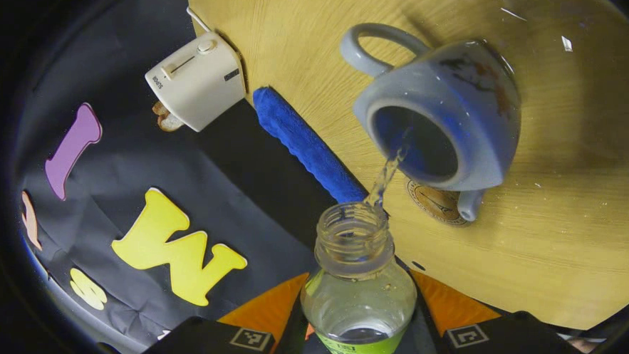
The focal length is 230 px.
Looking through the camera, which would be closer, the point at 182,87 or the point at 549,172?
the point at 549,172

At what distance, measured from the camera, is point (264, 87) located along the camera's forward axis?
0.344 meters

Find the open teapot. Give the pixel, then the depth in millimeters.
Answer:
(445, 117), 61 millimeters

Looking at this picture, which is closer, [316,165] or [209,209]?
[316,165]

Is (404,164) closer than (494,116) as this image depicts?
No

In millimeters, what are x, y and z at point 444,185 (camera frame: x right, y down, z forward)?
(55, 4, 86)

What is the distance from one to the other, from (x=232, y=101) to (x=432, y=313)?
1.676 ft

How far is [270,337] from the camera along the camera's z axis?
67 millimetres

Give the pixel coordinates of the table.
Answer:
(598,157)

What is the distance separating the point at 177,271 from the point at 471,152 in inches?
27.98

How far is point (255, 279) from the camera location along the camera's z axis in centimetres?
57.9

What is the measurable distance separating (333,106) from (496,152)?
207 millimetres

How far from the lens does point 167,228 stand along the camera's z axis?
1.631 feet

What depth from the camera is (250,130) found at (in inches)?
21.52

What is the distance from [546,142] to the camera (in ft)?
0.258

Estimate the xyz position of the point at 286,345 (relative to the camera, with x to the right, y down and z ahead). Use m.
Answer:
(-0.015, 0.074, 0.066)

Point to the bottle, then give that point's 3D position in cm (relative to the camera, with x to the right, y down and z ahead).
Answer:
(358,292), at (1.8, 5.8, 8.8)

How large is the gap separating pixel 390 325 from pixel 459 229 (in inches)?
8.96

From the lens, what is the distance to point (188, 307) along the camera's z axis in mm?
535

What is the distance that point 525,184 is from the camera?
0.373 ft
